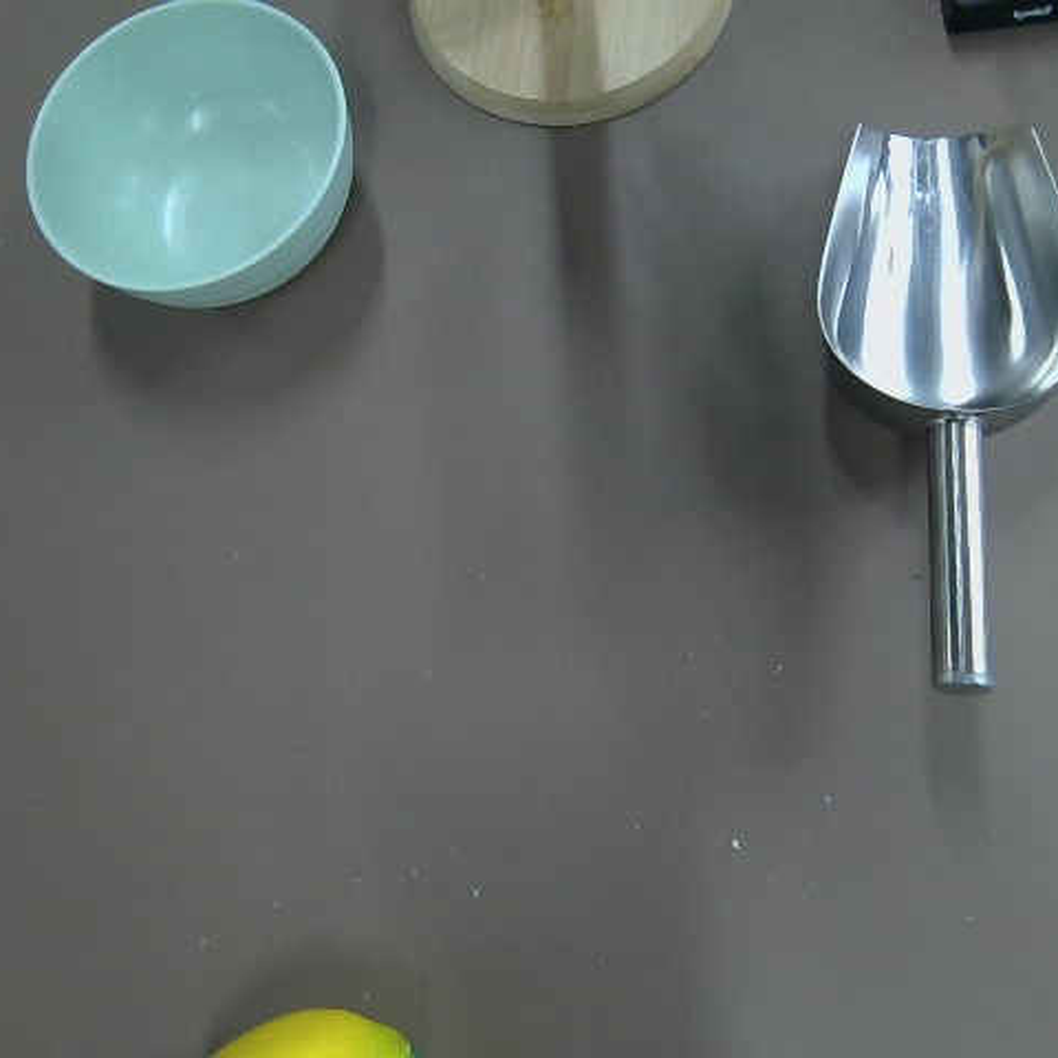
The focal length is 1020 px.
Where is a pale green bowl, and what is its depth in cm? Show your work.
Position in the image: (190, 153)
Endpoints: (29, 153), (351, 153)
Apparent size = 351 - 29 = 322 px
Actual size ~ 13.5 cm
Depth = focal length * actual size / apparent size = 1020 * 13.5 / 322 = 42.8 cm
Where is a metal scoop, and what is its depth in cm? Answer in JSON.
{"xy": [955, 292], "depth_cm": 38.6}
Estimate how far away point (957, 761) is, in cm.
36.7
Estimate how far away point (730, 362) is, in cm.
41.5
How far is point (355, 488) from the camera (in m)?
0.421
